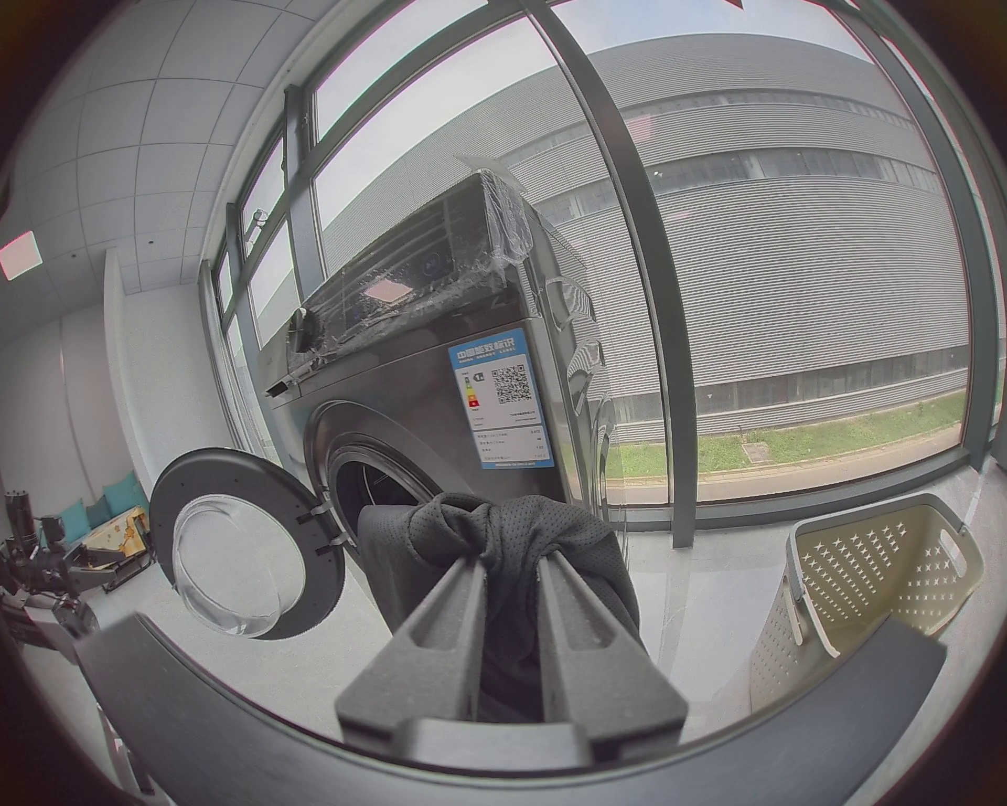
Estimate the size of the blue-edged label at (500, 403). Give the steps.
True size ≈ 10.7 cm
Opposite edges: (485, 338), (515, 467)
Size in pixels = √((515 − 485)² + (467 − 338)²) = 132 px
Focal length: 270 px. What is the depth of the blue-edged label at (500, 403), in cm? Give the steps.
Depth = focal length × true size / size in pixels = 270 × 10.7 / 132 = 21.9 cm
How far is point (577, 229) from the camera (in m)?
0.670
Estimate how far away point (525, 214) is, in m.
0.189
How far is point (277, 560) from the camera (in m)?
0.371
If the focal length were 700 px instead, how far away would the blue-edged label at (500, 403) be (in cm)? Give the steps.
Depth = focal length × true size / size in pixels = 700 × 10.7 / 132 = 56.7 cm
